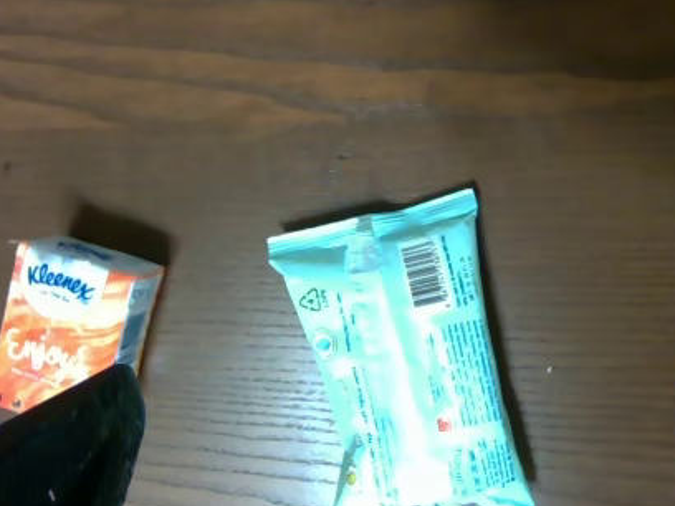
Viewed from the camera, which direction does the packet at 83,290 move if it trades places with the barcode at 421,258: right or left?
right
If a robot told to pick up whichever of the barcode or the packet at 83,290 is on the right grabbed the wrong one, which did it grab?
the packet
